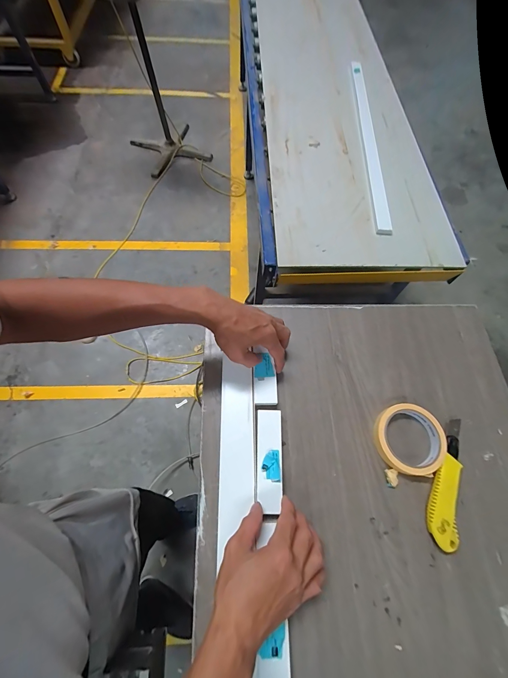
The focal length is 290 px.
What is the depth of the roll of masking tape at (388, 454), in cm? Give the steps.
Edges: (409, 403), (409, 476)
True size parallel to the image plane ≈ 10.7 cm
Size in pixels = 476 - 403 = 73 px
Distance from the camera = focal length * true size / size in pixels = 290 * 10.7 / 73 = 42.5 cm
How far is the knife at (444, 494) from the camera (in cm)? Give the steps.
Edges: (451, 419), (446, 554)
True size parallel to the image plane ≈ 19.1 cm
Size in pixels = sqrt((451 - 446)^2 + (554 - 419)^2) = 135 px
Distance from the camera = focal length * true size / size in pixels = 290 * 19.1 / 135 = 41.0 cm
